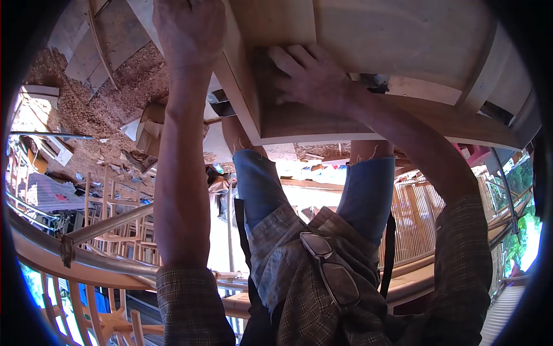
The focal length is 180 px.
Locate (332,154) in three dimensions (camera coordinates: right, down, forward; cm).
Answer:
(39.5, -16.2, 121.5)

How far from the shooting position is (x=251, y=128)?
0.811ft

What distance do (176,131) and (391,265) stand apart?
448 mm

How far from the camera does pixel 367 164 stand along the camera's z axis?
0.315 metres

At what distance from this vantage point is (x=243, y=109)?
0.210 metres

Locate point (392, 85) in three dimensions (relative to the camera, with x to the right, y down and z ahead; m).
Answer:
(0.512, -0.407, 0.586)

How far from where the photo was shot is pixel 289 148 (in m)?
1.143

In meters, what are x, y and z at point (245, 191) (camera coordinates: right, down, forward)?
(-0.077, 0.036, 0.423)

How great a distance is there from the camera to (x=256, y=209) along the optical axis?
401 mm

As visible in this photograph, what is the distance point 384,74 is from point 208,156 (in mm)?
1259

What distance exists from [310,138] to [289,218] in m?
0.194

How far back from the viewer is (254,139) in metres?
0.266

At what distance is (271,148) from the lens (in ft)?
3.812

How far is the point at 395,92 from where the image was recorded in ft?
1.982

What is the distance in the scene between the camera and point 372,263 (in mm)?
322
